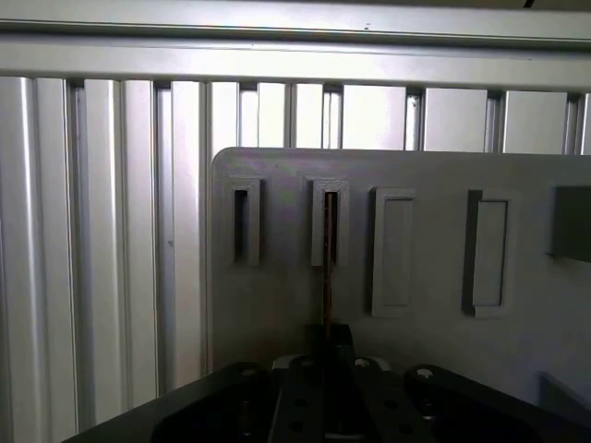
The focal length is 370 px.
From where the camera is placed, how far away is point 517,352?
0.177 meters

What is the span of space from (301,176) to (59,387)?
157 millimetres

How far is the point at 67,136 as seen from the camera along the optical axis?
16.9 centimetres

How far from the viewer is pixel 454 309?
0.173 m

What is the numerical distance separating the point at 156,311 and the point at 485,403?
144mm

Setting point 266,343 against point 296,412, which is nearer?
point 296,412

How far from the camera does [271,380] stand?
0.353 feet

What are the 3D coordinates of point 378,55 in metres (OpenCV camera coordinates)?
(0.038, -0.079, 0.170)

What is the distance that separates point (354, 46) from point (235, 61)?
5.7 centimetres

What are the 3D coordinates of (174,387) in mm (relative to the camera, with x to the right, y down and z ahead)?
(-60, 81, 181)

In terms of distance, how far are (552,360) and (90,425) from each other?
0.233 m

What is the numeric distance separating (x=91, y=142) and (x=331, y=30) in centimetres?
12.3

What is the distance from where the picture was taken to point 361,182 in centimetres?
16.6

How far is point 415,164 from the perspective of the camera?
6.55 inches

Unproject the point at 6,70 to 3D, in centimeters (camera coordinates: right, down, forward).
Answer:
(-13.2, -7.0, 16.4)

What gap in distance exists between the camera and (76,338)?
0.176 metres

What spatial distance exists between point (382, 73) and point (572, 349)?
164mm

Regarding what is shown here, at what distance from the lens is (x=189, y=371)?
0.180 metres

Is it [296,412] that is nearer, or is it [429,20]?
[296,412]

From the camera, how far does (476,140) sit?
174 mm
